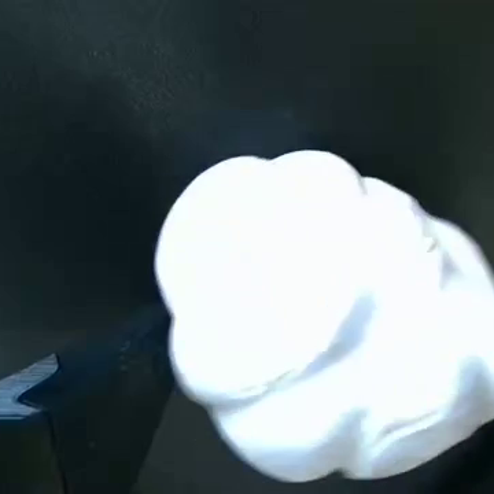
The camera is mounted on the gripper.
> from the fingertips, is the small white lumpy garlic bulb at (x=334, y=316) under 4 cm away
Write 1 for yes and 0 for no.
1
